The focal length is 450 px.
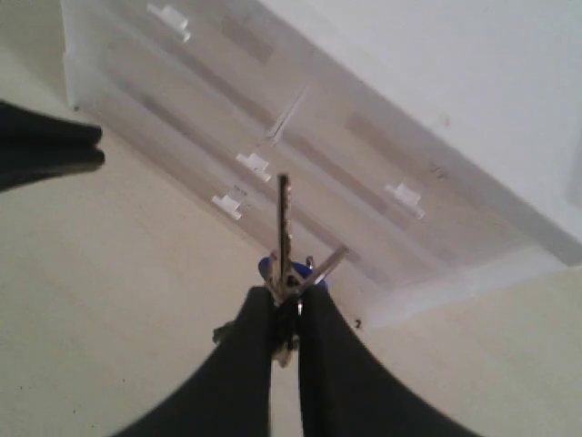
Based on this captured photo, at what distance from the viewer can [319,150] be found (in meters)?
0.280

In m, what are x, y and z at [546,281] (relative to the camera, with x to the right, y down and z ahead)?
(0.307, 0.100, 0.543)

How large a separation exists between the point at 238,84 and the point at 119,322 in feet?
0.700

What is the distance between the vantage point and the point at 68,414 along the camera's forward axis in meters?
0.319

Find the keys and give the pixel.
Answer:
[285, 228]

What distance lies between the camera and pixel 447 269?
0.297m

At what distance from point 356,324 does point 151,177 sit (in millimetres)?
241

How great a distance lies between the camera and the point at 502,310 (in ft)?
1.638

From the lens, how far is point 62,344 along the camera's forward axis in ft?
1.103

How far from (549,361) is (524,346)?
34 millimetres

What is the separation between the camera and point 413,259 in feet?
1.019

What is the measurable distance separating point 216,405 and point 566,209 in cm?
22.2

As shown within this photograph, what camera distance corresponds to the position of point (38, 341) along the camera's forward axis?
1.089ft

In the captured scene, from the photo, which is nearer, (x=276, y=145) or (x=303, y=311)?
(x=303, y=311)

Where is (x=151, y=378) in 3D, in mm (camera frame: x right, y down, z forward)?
(-106, 138, 347)

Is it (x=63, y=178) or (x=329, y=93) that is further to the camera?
(x=63, y=178)

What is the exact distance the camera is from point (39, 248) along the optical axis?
0.360 meters

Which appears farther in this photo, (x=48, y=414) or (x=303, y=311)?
(x=48, y=414)
